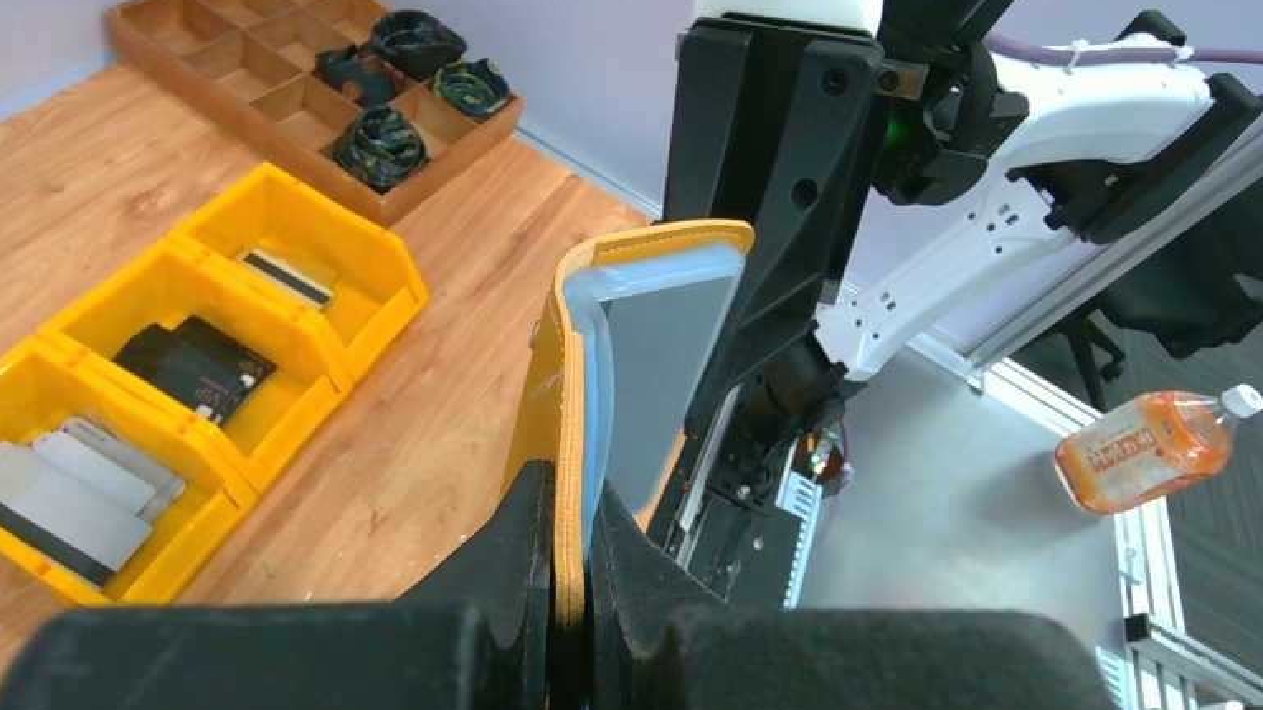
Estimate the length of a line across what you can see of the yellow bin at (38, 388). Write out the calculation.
Actual size: about 12.3 cm
Edge pixels: (13, 561), (115, 387)
Size in pixels = sqrt((115 - 13)^2 + (561 - 387)^2) = 202 px
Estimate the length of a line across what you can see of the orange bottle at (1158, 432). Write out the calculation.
Actual size: about 10.6 cm
Edge pixels: (1142, 395), (1183, 487)
Size in pixels = sqrt((1183 - 1142)^2 + (487 - 395)^2) = 101 px
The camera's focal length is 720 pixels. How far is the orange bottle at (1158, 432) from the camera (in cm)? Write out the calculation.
Depth = focal length * actual size / size in pixels = 720 * 10.6 / 101 = 75.6 cm
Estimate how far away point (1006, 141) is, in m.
0.369
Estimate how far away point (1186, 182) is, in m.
0.460
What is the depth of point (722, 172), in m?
0.230
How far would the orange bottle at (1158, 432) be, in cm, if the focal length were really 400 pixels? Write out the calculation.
Depth = focal length * actual size / size in pixels = 400 * 10.6 / 101 = 42.0 cm
